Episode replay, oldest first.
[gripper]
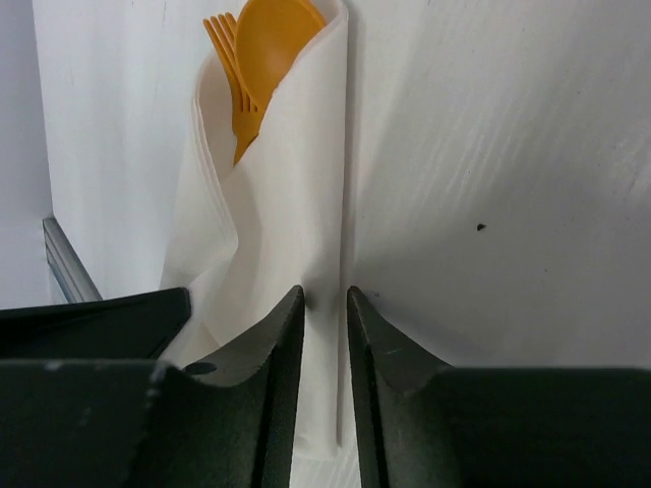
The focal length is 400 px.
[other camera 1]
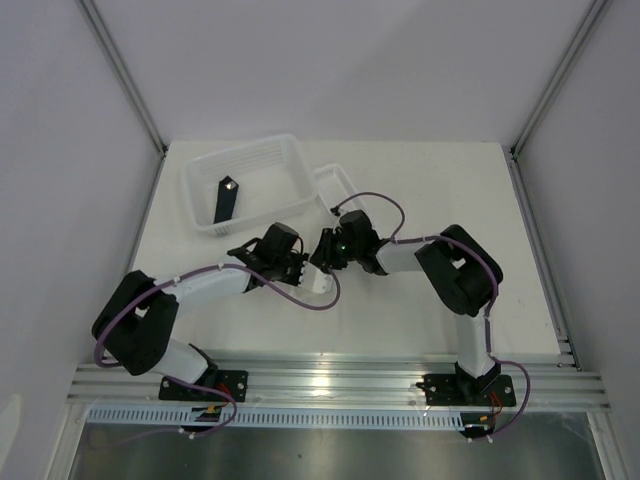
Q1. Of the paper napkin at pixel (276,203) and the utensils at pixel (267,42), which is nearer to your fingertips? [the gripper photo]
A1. the paper napkin

